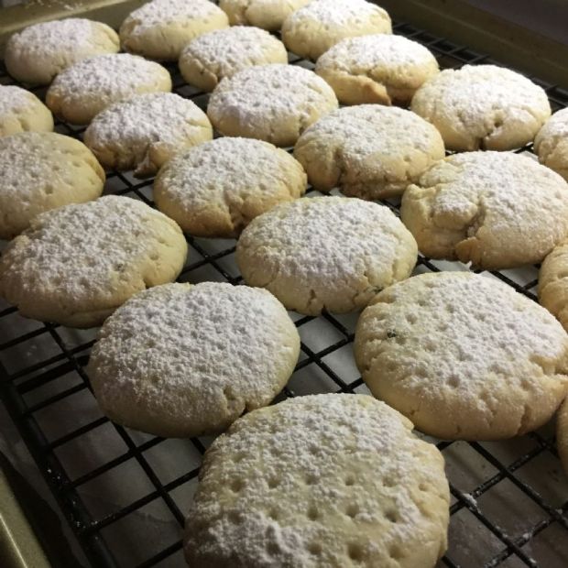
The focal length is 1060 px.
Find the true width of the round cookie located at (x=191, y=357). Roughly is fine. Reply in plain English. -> Close to 6cm.
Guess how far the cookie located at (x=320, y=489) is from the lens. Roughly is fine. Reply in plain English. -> Looks like 26cm.
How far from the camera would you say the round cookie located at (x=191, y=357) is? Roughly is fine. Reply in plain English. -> It's 30cm away.
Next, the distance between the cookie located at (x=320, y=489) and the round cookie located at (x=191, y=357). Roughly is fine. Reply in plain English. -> It comes to 6cm.
